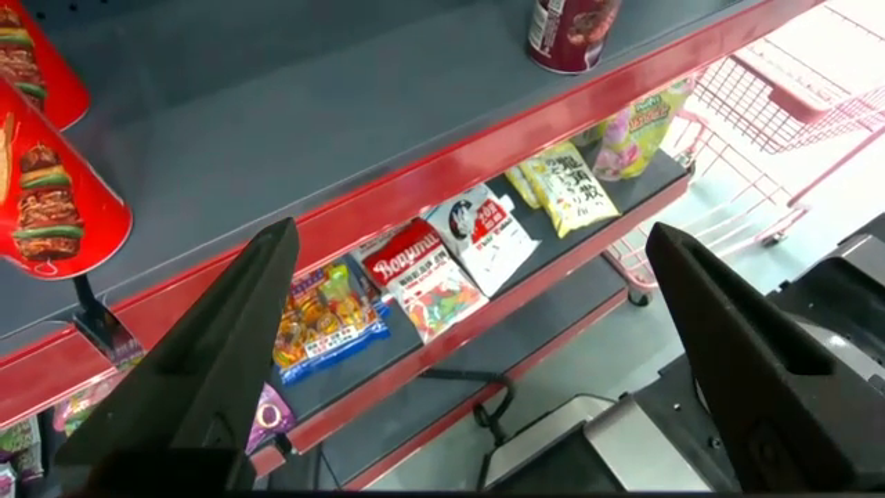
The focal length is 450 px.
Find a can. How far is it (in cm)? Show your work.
Pixel: (570, 26)
Edges: (528, 36), (606, 36)
Size in pixels = 606 - 528 = 78 px
True size ≈ 6.3 cm
Distance = focal length · true size / size in pixels = 450 · 6.3 / 78 = 36.3 cm
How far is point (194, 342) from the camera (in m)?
0.083
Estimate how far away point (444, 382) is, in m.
1.092
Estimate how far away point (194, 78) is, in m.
0.370
